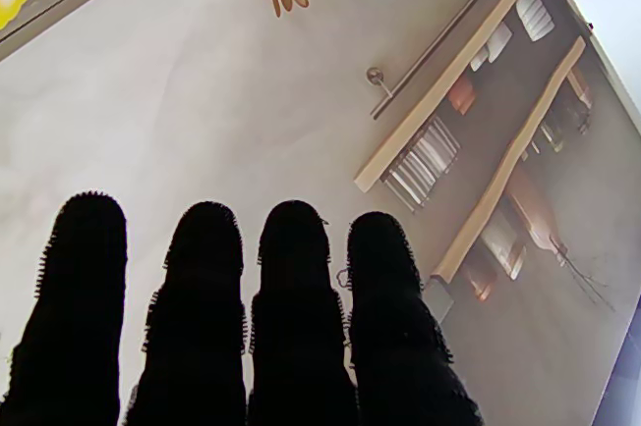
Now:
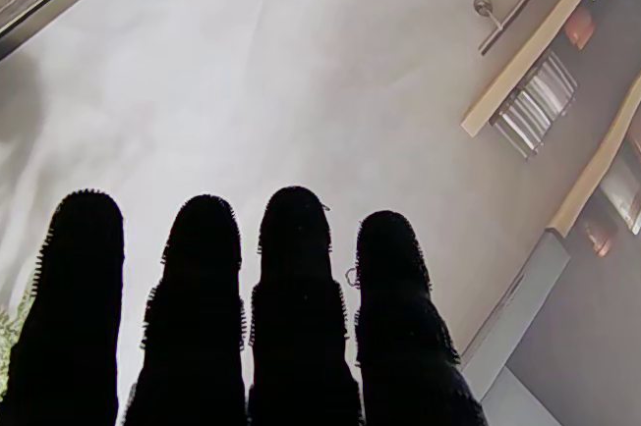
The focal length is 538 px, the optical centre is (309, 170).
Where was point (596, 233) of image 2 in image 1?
[477, 278]
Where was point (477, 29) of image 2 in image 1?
[369, 96]
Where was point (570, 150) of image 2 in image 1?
[454, 204]
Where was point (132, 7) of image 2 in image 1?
[43, 73]
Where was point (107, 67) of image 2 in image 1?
[17, 129]
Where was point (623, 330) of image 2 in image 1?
[504, 367]
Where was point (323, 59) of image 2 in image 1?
[227, 121]
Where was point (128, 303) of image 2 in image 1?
hidden
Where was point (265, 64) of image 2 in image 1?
[172, 126]
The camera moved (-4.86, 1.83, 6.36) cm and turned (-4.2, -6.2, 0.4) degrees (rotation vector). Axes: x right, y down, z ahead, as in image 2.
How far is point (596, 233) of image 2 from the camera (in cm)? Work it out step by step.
Match in image 1: (477, 278)
Lens distortion: small
Corrected for the turn = (477, 278) rotated by (4.2, 6.2, -0.4) degrees = (542, 240)
Disparity in x = 542 − 596 = -54 px
Pixels from centre = 542 − 309 = 233 px
Depth = (focal length × move right − pixels from centre × move ahead) / disparity = (538 × (-4.86) − 233 × 6.36) / (-54) = (-2614.68 − 1481.88) / (-54) = -4096.56 / (-54) = 75.9 cm
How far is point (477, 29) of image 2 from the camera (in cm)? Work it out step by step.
Match in image 1: (369, 96)
Lens distortion: small
Corrected for the turn = (369, 96) rotated by (4.2, 6.2, -0.4) degrees = (429, 53)
Disparity in x = 429 − 477 = -48 px
Pixels from centre = 429 − 309 = 120 px
Depth = (focal length × move right − pixels from centre × move ahead) / disparity = (538 × (-4.86) − 120 × 6.36) / (-48) = (-2614.68 − 763.2) / (-48) = -3377.88 / (-48) = 70.4 cm
